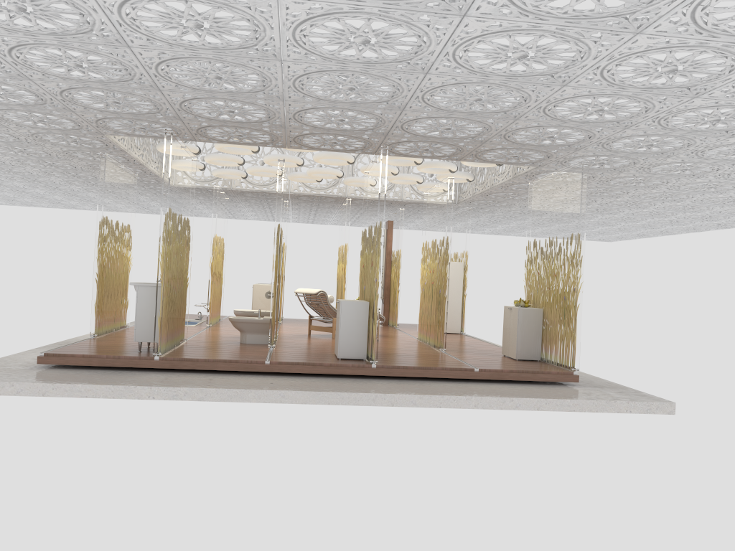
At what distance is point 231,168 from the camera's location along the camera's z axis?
13.6 metres

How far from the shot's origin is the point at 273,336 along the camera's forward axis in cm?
889

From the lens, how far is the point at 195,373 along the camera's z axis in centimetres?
727

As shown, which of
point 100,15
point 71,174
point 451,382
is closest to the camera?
point 100,15

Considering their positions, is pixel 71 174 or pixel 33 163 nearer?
pixel 33 163

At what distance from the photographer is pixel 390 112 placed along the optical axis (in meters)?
6.79

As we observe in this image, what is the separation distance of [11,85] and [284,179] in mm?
3760

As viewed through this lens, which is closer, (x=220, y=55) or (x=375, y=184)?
(x=220, y=55)

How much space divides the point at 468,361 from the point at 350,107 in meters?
3.70

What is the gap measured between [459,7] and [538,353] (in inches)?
225

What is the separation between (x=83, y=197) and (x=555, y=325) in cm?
1314

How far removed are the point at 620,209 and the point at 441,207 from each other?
5.64 meters

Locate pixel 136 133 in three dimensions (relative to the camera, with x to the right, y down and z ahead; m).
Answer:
(-3.08, -1.89, 8.48)

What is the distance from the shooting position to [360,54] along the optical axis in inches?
201

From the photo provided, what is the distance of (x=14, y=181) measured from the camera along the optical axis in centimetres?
1412

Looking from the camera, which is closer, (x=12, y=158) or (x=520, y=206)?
(x=12, y=158)

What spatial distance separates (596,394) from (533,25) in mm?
4414

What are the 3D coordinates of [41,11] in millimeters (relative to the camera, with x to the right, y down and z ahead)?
(-2329, -1889, 4545)

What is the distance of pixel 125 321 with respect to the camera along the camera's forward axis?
34.4 ft

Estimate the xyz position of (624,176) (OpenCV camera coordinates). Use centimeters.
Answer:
(392, -152, 973)

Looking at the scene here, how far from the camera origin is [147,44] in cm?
510

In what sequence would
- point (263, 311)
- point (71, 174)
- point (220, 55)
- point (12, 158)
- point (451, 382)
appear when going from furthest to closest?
point (71, 174) → point (12, 158) → point (263, 311) → point (451, 382) → point (220, 55)

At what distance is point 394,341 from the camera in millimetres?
10613
